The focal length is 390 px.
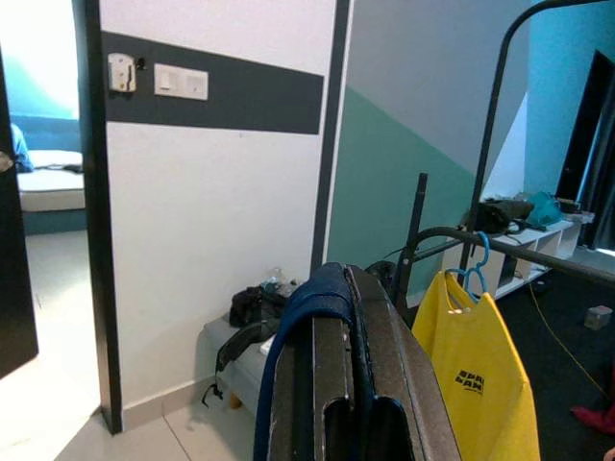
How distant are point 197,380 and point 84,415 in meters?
0.37

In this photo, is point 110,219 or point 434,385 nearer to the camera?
point 434,385

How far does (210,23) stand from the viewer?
1032mm

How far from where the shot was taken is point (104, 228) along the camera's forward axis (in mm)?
1025

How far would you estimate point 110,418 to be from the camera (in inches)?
48.00

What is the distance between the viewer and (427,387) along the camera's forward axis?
67mm

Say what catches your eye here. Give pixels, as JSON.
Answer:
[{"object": "blue hanger", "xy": [484, 252]}]

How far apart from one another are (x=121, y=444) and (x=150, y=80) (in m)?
1.09

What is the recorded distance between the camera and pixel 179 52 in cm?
100.2

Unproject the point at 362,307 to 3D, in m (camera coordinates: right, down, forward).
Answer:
(0.012, 0.017, 0.081)

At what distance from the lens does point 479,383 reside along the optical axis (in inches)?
22.83

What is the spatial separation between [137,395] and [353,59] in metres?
1.35

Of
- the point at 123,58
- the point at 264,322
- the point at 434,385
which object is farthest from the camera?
the point at 264,322

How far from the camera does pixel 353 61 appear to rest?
4.498 feet

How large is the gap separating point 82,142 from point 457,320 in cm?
99.0

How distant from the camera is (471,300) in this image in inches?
25.21

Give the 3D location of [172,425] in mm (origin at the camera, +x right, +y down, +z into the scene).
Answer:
(-449, 667, 1275)

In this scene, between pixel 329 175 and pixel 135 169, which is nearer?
pixel 135 169
